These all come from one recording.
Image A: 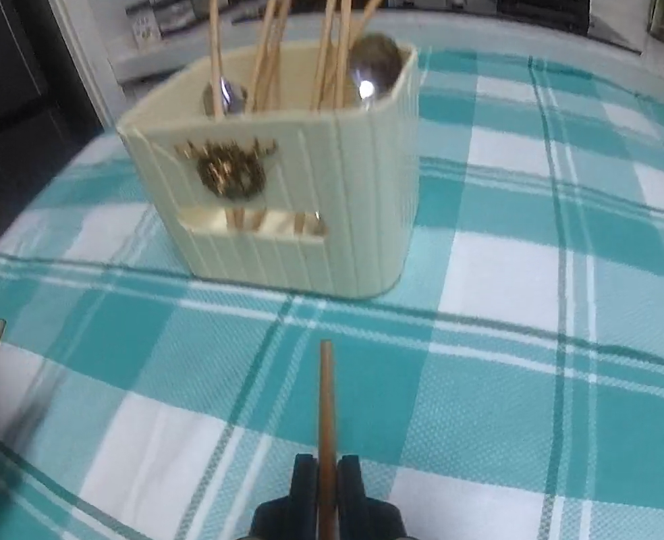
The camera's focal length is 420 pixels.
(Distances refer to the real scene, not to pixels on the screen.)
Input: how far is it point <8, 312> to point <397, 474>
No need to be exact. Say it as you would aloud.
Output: thirty-seven centimetres
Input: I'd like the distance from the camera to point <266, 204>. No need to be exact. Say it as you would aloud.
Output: twenty-two centimetres
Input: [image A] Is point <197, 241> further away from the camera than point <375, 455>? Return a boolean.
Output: true
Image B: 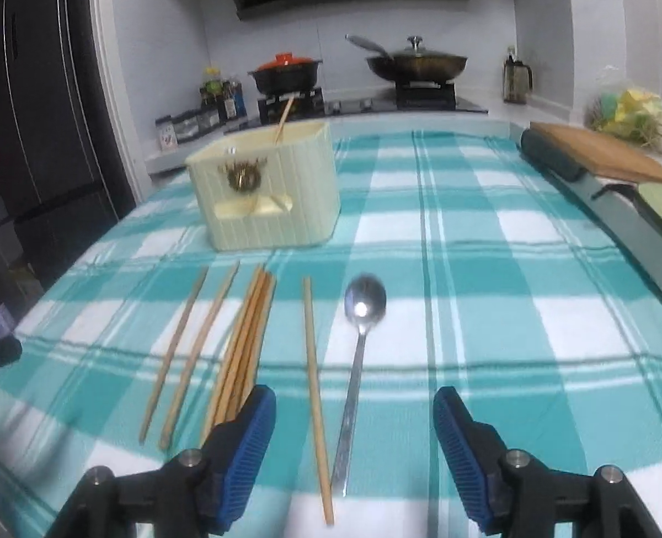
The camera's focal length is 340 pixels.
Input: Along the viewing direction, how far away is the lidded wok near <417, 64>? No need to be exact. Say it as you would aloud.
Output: eighty-one centimetres
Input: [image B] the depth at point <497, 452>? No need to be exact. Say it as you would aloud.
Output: seven centimetres
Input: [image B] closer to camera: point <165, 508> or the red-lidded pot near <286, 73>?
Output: point <165, 508>
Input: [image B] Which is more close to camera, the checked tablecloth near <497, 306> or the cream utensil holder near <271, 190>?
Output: the checked tablecloth
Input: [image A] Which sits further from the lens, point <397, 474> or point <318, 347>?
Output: point <318, 347>
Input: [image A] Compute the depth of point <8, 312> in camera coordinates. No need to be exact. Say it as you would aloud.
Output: thirty-one centimetres
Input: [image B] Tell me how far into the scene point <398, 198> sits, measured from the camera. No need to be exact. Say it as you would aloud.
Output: forty-seven centimetres
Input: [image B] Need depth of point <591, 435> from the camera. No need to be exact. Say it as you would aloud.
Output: fifteen centimetres
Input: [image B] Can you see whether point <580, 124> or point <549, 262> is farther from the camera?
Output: point <580, 124>
